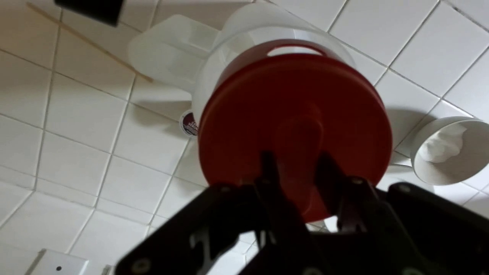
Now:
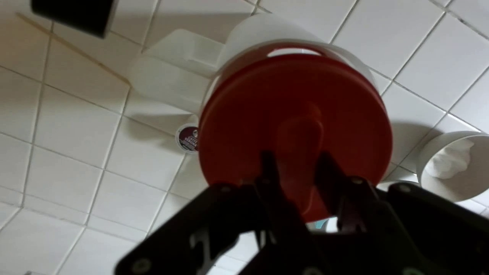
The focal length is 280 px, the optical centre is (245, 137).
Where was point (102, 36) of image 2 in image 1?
[115, 24]
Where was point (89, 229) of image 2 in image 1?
[98, 211]
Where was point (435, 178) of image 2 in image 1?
[428, 163]
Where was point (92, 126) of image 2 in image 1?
[100, 112]
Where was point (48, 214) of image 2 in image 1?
[59, 197]
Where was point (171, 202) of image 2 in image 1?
[176, 185]
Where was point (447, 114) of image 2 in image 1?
[441, 100]
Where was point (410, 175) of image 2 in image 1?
[405, 159]
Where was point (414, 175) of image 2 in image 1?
[408, 159]
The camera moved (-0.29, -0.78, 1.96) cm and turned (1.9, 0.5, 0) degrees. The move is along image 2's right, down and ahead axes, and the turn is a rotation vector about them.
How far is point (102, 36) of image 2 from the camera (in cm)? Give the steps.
Match in image 1: (115, 24)
Lens distortion: small
With the camera's turn undone = (115, 24) rotated by (-1.9, -0.5, 0) degrees = (114, 34)
Disparity in x = 114 - 102 = 12 px
Pixels from centre = 114 - 245 = -131 px
Depth = (focal length * move right - pixels from centre * move ahead) / disparity = (280 * (-0.29) - (-131) * 1.96) / 12 = (-81.2 - (-256.76)) / 12 = 175.56 / 12 = 14.6 cm
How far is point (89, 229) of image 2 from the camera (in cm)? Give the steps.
Match in image 1: (98, 211)
Lens distortion: small
With the camera's turn undone = (98, 211) rotated by (-1.9, -0.5, 0) degrees = (93, 221)
Disparity in y = 221 - 229 = -8 px, too small to triangulate
Depth: about 53.7 cm
